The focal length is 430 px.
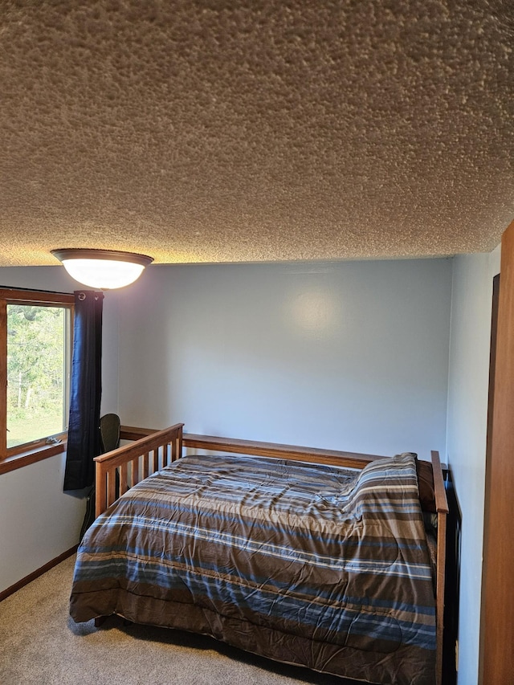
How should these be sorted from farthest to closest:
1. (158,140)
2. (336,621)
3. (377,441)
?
(377,441) → (336,621) → (158,140)

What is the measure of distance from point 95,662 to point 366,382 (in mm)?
2427

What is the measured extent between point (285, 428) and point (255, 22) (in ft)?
11.2

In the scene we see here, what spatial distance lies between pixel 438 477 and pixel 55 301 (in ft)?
9.45

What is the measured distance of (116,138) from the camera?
0.41 meters

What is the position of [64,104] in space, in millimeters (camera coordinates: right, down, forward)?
(-160, -197, 354)

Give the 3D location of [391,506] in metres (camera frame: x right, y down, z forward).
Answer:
(0.69, 0.84, 2.17)

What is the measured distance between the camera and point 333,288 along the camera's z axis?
11.0 ft

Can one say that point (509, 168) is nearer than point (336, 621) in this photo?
Yes

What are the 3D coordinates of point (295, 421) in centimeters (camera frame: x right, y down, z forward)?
(32, 65, 351)

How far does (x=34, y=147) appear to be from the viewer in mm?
439

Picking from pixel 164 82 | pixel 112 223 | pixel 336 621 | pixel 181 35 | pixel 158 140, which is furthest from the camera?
pixel 336 621

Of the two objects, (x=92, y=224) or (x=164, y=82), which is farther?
(x=92, y=224)

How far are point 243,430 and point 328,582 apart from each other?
1.73 metres

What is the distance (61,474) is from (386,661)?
2526 millimetres

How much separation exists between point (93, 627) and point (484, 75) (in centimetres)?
310

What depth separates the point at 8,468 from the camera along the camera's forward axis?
2805 mm

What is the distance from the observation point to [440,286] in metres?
3.11

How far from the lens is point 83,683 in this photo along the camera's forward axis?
2102 mm

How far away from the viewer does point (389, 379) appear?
128 inches

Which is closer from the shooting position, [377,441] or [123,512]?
[123,512]

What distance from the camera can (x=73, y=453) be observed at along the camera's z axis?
328cm

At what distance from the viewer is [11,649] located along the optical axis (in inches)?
92.0
